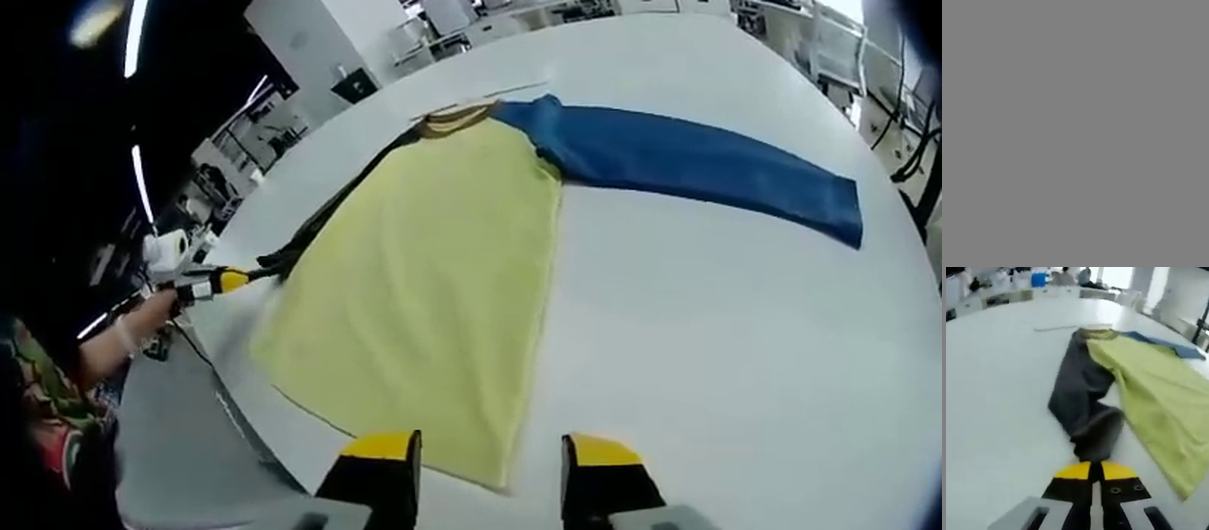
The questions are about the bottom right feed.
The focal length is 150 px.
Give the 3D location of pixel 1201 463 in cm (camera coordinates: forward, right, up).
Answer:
(15.1, 18.1, -9.9)

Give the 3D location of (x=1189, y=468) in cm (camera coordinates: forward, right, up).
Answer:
(14.8, 15.1, -9.7)

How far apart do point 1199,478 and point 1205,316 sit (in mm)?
1030

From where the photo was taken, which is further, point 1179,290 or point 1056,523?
point 1179,290

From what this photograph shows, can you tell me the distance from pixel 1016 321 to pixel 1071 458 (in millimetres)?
517

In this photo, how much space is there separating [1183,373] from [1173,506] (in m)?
0.336

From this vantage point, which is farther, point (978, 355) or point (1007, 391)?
point (978, 355)

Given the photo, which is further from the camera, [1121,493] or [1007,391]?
[1007,391]

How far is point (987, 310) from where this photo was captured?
0.642 m

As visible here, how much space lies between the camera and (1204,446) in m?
0.173

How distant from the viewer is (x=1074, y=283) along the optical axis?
3.057m

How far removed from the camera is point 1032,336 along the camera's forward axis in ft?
1.220

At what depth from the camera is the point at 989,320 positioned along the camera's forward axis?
1.618 feet

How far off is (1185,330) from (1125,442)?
94.45 inches

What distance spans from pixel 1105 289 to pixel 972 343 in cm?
278.8

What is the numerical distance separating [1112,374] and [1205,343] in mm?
2252

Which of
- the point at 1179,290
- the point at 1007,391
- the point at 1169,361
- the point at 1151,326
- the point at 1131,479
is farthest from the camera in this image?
the point at 1179,290

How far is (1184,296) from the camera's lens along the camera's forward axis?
2.729 metres

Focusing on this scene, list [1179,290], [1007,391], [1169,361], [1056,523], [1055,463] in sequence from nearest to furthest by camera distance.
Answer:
[1056,523], [1055,463], [1007,391], [1169,361], [1179,290]

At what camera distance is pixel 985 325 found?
0.448 m

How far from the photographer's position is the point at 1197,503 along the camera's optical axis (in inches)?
4.33

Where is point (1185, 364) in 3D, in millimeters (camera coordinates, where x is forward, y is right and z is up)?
(367, 326, 106)

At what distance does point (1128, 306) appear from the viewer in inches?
85.06
